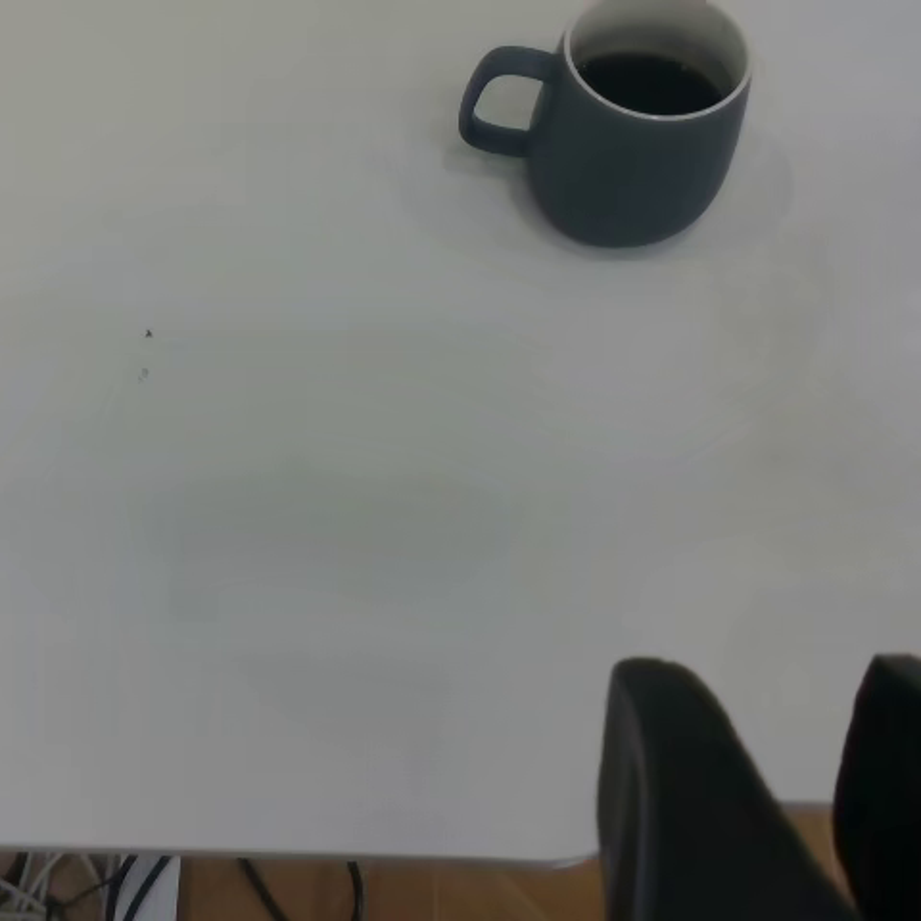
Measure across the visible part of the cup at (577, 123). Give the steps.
True size ≈ 13.6 cm
Endpoints: (459, 123), (741, 123)
Size in pixels = 741 - 459 = 282 px
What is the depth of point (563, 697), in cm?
47.9
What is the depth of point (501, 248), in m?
0.573
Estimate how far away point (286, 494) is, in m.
0.521
